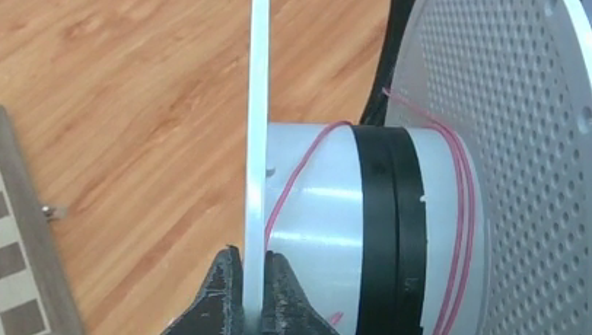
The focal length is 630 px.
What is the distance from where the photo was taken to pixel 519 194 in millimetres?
146

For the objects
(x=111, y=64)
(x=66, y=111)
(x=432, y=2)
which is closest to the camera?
(x=432, y=2)

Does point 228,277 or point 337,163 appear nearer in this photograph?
point 228,277

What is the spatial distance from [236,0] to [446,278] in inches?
26.62

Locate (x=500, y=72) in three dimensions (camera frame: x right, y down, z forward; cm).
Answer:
(5.0, -2.3, 15.8)

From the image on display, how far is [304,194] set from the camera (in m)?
0.166

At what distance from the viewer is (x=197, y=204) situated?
58.7cm

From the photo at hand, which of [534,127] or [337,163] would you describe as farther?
[337,163]

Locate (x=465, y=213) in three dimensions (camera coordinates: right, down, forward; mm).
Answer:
(44, 12, 165)

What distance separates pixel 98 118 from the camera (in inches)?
25.67

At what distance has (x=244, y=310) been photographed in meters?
0.105

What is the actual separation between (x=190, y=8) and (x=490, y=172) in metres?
0.669

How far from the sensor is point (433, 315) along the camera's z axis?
16.5 centimetres

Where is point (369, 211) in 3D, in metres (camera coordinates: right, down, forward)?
(0.019, 0.012, 0.167)

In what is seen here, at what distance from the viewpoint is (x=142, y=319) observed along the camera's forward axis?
0.510m

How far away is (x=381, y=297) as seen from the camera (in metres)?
0.165

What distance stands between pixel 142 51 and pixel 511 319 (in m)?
0.639

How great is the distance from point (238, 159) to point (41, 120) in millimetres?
214

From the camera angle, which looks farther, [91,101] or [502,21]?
[91,101]

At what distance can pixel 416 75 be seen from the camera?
21.6 centimetres

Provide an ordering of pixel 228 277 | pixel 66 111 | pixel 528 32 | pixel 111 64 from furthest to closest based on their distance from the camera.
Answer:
1. pixel 111 64
2. pixel 66 111
3. pixel 528 32
4. pixel 228 277

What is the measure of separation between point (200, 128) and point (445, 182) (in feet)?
1.637
